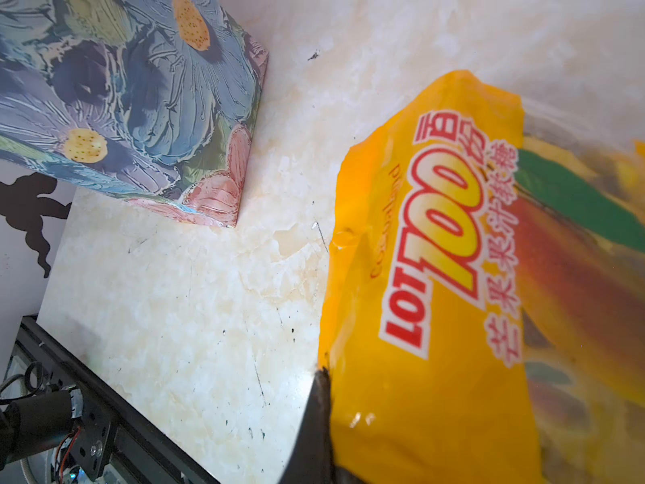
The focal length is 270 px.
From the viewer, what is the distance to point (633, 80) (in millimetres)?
156

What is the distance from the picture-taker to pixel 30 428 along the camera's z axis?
1.100 feet

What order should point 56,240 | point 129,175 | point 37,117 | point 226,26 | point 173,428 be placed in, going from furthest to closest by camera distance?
point 56,240, point 173,428, point 226,26, point 129,175, point 37,117

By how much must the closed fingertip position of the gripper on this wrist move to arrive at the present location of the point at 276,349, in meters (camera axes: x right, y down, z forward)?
(-0.044, 0.045, 0.158)

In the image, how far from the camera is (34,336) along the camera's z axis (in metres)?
0.526

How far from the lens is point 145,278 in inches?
14.95

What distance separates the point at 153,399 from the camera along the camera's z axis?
32.8 cm

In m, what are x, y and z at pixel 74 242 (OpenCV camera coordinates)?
(-0.455, 0.000, 0.514)

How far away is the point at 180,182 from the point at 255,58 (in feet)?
0.568

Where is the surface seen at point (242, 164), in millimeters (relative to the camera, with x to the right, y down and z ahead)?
(-90, -82, 304)

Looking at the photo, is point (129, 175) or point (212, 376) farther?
point (212, 376)

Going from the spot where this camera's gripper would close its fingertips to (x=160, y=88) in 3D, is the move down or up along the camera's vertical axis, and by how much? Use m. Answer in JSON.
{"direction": "up", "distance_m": 0.152}

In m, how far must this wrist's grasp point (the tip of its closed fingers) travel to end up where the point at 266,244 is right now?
0.200

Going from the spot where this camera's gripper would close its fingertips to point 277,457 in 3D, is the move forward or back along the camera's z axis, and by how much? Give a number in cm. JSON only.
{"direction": "forward", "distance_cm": 14.0}

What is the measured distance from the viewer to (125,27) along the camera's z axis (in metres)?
0.174

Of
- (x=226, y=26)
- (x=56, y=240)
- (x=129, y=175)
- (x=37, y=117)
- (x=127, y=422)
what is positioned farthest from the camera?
(x=56, y=240)

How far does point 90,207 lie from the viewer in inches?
20.01

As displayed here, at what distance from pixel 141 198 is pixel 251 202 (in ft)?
0.329

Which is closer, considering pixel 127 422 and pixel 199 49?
pixel 199 49

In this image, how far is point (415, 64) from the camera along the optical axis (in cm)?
22.9

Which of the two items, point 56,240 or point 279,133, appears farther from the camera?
point 56,240

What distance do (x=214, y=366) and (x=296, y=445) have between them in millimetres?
258

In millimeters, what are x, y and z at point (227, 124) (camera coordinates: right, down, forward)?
(-92, -108, 264)

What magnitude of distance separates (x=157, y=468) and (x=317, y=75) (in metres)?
0.426

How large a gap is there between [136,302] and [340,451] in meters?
0.407

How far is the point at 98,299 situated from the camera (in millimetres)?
432

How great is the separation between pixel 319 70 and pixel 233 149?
4.76 inches
